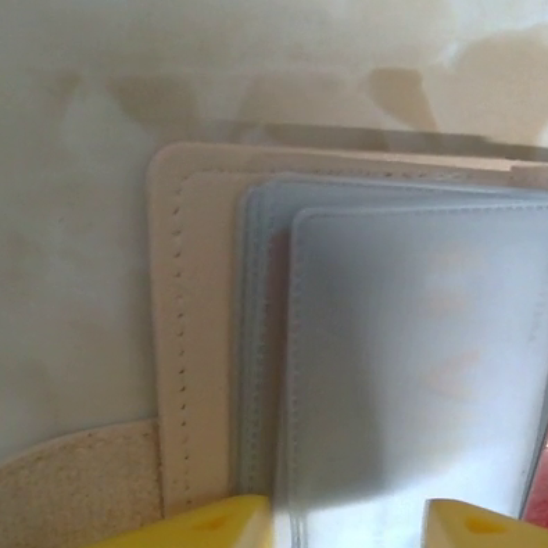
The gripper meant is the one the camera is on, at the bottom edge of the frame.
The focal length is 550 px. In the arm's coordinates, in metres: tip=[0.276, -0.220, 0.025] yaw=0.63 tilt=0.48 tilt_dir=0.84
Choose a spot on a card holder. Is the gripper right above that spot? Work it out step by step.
Card holder: at (206, 333)
Where the gripper would land: (328, 500)
Offset right in the picture ~ -0.017 m
Offset up in the picture ~ 0.034 m
Picture right, in the arm's axes = (cos(yaw), sin(yaw)) = (cos(0.63), sin(0.63)) = (0.808, 0.589)
Picture up, in the arm's axes = (-sin(yaw), cos(yaw)) = (-0.589, 0.808)
Move = offset right * picture right + offset up * picture up = -0.017 * (0.808, 0.589) + 0.034 * (-0.589, 0.808) = (-0.034, 0.017) m
Target = tip + move = (0.276, -0.220) + (-0.034, 0.017) = (0.242, -0.203) m
Length of the move = sqrt((-0.034)**2 + 0.017**2) = 0.038 m
Lined up (within 0.02 m)? 0.038 >= 0.02, so no
